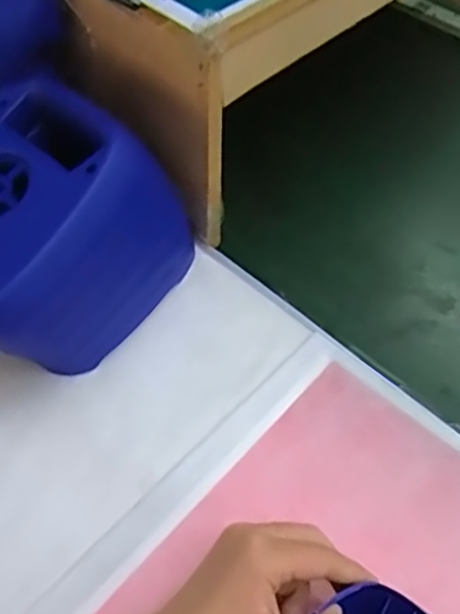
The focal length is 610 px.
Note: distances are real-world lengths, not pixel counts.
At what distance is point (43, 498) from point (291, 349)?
0.210m

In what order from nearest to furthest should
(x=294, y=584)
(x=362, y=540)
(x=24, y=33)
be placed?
(x=294, y=584) < (x=362, y=540) < (x=24, y=33)

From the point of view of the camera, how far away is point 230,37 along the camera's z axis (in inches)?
15.49

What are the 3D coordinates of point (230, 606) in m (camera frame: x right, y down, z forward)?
(0.000, 0.151, 0.317)

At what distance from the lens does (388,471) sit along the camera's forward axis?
16.92 inches

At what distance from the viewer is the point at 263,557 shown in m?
0.326

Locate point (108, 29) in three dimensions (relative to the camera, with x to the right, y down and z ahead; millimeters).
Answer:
(-93, -211, 456)

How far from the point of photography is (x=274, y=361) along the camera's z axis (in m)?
0.482

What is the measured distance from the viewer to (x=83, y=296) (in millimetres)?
419

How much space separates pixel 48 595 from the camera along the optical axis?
14.81 inches

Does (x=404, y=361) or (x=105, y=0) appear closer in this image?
(x=105, y=0)

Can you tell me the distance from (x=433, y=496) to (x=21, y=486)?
10.96 inches

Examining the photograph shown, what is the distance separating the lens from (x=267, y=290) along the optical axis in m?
0.531

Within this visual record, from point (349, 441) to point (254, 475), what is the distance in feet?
0.240

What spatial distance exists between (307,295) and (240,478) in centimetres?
17.8

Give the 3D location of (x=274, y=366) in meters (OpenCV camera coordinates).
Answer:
(0.035, 0.046, 0.479)

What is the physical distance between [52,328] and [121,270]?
63 mm

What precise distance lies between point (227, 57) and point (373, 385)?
272 mm

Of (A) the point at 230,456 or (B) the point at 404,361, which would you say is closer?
(A) the point at 230,456

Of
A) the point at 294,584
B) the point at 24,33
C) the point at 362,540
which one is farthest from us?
the point at 24,33

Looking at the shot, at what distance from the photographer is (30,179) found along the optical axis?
0.400 m

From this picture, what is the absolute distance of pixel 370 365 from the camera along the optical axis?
486 millimetres

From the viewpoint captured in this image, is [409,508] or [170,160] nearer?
[409,508]
